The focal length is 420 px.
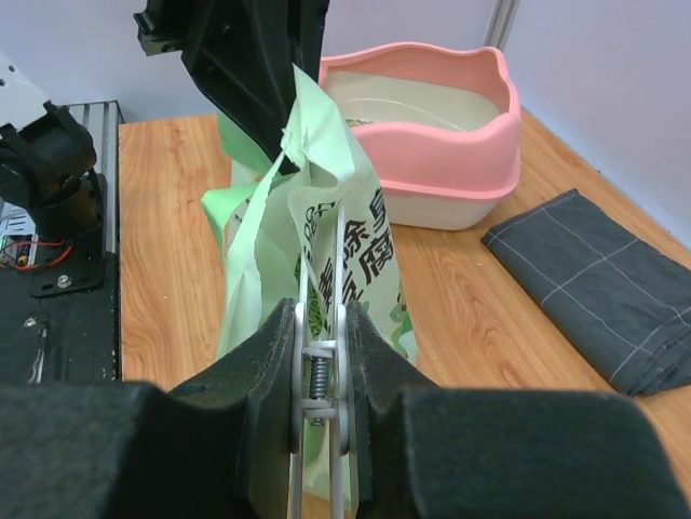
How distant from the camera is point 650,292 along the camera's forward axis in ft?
1.55

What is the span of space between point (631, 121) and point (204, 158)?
64.1cm

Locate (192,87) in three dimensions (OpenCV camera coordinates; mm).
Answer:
(-263, -298, 735)

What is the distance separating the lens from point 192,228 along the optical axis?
523 millimetres

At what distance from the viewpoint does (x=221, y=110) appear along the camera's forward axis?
224 millimetres

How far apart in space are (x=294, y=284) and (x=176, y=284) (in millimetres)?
345

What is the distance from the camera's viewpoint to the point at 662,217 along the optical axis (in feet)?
1.98

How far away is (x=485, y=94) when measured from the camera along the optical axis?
62.5 cm

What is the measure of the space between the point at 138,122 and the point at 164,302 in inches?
14.75

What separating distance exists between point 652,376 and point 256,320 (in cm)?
42.8

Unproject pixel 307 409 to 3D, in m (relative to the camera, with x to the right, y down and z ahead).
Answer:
(-0.010, 0.045, 0.123)

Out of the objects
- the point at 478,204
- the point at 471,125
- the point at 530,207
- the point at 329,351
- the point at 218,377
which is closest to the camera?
the point at 218,377

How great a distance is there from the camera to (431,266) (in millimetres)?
509

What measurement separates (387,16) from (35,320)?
2.322 ft

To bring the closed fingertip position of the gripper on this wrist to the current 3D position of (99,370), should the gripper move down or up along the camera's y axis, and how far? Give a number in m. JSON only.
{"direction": "down", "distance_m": 0.087}

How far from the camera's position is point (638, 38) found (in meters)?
0.59

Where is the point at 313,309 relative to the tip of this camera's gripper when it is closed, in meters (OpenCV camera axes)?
(-0.004, -0.001, 0.002)

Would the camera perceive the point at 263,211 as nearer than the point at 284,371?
No

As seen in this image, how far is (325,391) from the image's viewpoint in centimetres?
13.0

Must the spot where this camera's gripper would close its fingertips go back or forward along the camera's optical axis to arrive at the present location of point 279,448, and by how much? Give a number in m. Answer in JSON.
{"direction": "back", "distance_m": 0.067}

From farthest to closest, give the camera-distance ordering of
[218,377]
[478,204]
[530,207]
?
[530,207] → [478,204] → [218,377]

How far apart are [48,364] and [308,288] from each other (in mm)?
368

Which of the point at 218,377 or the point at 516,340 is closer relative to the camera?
the point at 218,377

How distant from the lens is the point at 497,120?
44.4cm

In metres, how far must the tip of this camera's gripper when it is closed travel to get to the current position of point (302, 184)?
0.05

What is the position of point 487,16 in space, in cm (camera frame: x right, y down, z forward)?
(28.3, -46.7, 80.9)

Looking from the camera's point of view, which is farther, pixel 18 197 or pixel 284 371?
pixel 18 197
